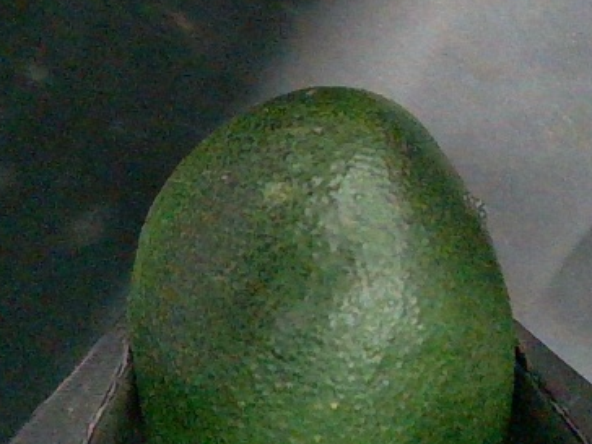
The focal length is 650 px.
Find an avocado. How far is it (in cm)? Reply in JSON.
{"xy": [322, 330], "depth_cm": 7.4}
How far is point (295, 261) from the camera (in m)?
0.08
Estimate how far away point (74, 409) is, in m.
0.07
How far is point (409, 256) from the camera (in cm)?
7.6
